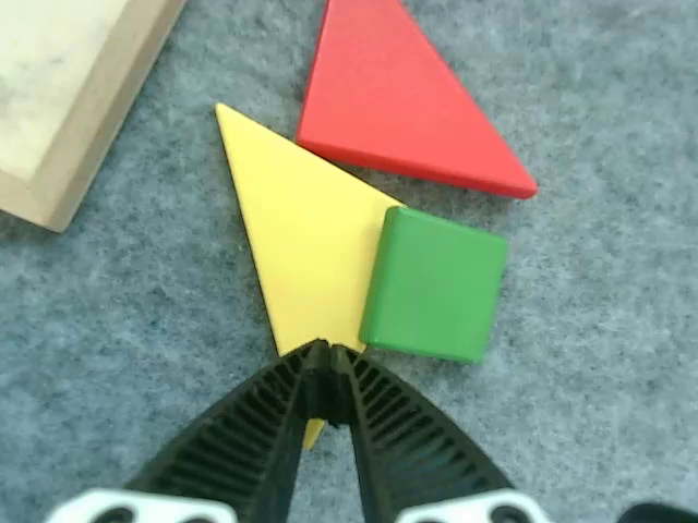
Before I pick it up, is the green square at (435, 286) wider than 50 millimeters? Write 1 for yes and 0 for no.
0
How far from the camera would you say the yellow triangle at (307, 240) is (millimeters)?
Approx. 128 millimeters.
